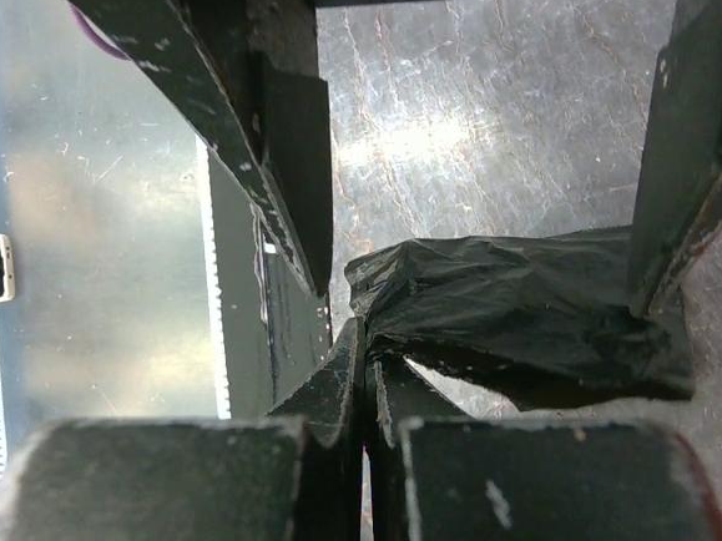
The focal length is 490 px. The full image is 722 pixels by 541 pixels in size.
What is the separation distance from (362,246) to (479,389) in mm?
148

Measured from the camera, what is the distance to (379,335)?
4.91 inches

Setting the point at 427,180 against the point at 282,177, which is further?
the point at 427,180

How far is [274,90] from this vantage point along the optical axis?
0.106 meters

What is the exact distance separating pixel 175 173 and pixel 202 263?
9.5cm

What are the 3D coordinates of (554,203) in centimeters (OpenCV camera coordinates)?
(13.9, -4.8, 34.7)

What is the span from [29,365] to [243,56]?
0.637m

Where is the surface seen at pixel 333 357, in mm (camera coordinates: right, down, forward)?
(-6, 20, 112)

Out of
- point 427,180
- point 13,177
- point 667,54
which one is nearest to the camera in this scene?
point 667,54

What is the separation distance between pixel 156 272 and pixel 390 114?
28.6 centimetres

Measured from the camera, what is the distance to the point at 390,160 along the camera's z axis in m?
0.397

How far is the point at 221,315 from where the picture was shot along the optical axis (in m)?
0.470

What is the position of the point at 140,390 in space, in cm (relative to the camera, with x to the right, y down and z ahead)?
(-23.2, 12.7, 51.6)

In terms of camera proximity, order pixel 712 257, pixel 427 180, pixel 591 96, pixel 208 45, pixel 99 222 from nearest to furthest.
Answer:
pixel 208 45, pixel 712 257, pixel 591 96, pixel 427 180, pixel 99 222

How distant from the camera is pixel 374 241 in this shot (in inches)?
15.95

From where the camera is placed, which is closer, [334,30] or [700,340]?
[700,340]

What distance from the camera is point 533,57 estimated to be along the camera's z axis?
0.350 meters

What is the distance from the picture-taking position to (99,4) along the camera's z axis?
7.7 cm

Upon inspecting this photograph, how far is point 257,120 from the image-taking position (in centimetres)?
10.2

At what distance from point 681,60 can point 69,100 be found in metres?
0.608

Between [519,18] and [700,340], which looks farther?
[519,18]

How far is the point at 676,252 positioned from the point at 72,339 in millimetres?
605

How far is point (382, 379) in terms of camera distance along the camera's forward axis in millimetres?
97
